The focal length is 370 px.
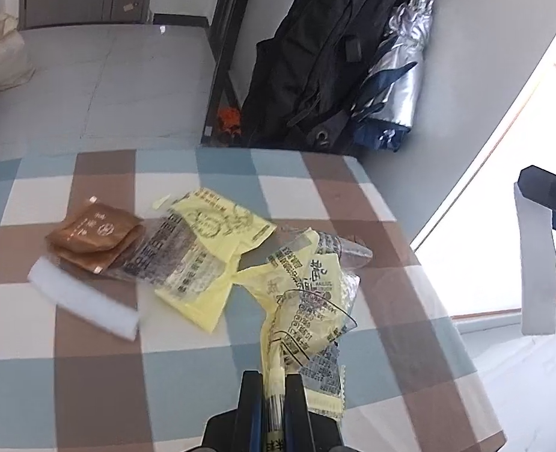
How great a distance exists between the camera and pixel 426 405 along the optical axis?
26.3cm

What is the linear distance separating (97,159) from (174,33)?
2.01m

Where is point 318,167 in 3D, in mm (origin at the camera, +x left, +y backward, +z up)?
(-48, -445, 72)

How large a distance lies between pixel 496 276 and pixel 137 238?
69.3 cm

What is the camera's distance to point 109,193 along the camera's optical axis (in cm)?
32.3

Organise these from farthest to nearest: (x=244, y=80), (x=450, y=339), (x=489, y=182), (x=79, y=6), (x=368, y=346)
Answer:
(x=79, y=6) → (x=244, y=80) → (x=489, y=182) → (x=450, y=339) → (x=368, y=346)

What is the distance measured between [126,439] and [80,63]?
5.773 ft

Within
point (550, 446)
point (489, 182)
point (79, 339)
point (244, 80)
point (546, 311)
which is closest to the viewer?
point (546, 311)

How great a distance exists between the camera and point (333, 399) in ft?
0.39

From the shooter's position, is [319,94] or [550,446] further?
[550,446]

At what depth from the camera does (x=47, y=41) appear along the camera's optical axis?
5.244 ft

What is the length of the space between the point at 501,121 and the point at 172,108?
3.891 feet

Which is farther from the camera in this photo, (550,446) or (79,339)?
(550,446)

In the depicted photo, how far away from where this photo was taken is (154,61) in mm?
1596

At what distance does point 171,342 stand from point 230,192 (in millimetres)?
172

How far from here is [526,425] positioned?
75.6 cm

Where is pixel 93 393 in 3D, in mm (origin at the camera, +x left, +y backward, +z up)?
(120, -200, -104)

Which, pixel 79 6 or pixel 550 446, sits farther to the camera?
pixel 79 6

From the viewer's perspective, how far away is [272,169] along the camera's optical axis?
0.42 metres

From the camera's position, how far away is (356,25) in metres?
0.43

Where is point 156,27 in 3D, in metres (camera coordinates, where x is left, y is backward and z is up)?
(0.729, -2.002, 1.277)

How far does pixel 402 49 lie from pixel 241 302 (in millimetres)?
366

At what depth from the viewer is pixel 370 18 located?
42.5 cm
